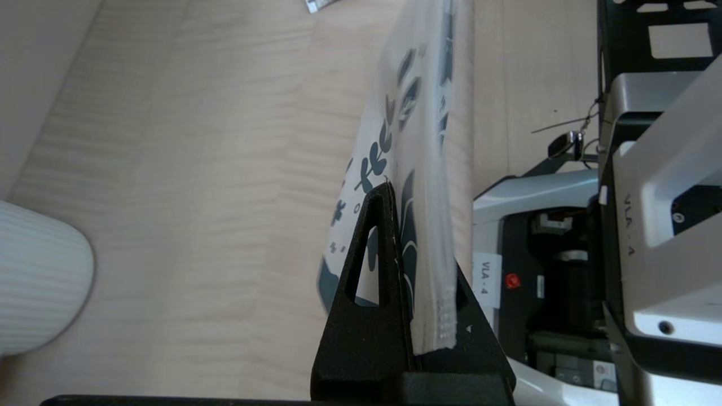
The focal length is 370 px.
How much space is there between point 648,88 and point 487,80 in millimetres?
824

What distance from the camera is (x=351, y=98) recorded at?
0.904ft

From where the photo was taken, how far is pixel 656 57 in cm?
41.6

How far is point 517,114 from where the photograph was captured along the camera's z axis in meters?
1.115

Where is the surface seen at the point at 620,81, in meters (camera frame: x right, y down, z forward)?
(0.290, -0.143, 0.407)

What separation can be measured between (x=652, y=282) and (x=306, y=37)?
14.03 inches

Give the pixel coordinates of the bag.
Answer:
(417, 168)

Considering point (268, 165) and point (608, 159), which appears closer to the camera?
point (268, 165)

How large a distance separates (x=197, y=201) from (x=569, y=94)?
1.188 meters

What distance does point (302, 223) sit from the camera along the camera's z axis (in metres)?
0.247

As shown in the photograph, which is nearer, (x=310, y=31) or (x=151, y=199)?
(x=151, y=199)

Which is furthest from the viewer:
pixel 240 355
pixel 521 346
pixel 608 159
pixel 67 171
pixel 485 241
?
pixel 485 241

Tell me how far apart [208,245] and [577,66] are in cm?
127.6

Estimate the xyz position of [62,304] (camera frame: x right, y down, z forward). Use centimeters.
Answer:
(-19.4, 6.2, 23.6)

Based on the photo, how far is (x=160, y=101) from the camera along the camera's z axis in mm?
306

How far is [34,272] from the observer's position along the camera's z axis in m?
0.220

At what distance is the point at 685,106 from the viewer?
0.277m

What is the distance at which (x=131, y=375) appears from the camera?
23.0 centimetres
